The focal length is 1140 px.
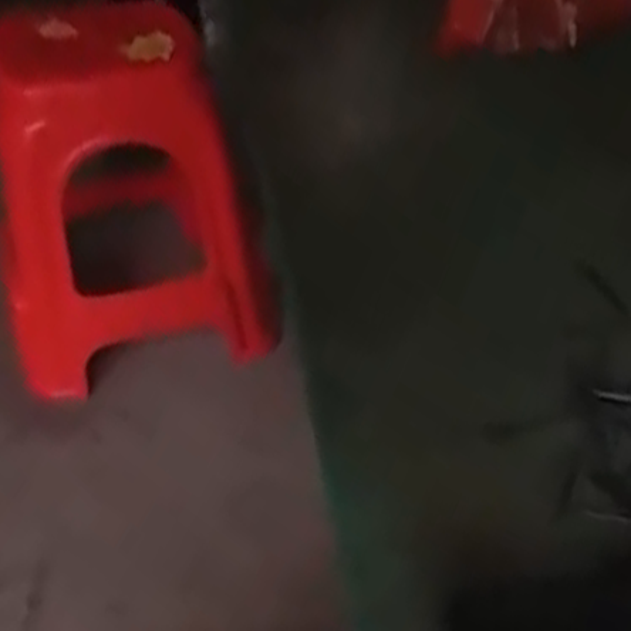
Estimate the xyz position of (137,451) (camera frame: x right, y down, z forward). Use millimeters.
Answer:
(-247, 189, 1587)

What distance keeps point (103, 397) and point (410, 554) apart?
1116 mm

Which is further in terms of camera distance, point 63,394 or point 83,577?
point 63,394

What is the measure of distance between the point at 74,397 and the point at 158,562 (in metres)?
0.38

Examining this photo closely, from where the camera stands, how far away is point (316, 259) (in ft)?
4.48

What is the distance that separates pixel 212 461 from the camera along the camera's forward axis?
5.260 ft

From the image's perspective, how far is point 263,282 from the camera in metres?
1.76

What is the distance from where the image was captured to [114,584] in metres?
1.42

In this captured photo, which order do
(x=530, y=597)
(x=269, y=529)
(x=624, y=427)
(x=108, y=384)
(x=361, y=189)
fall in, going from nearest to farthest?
(x=530, y=597)
(x=624, y=427)
(x=361, y=189)
(x=269, y=529)
(x=108, y=384)

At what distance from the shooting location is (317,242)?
135.8cm

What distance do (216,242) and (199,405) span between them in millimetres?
255

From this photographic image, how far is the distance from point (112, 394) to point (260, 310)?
0.27 metres

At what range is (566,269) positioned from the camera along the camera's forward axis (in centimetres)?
96.2

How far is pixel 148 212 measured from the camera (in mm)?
1712

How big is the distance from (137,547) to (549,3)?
2.737 ft

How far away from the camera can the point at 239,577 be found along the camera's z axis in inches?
54.38

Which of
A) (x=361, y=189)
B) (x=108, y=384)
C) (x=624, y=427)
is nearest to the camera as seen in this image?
(x=624, y=427)

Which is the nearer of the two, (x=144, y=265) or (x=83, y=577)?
(x=83, y=577)

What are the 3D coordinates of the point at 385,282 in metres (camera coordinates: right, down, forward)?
(0.078, -0.037, 1.260)

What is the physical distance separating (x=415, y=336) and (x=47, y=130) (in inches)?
27.22

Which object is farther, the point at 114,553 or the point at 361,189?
the point at 114,553

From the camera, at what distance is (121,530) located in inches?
58.50

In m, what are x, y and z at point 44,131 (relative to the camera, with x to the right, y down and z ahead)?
(-0.377, -0.255, 1.632)
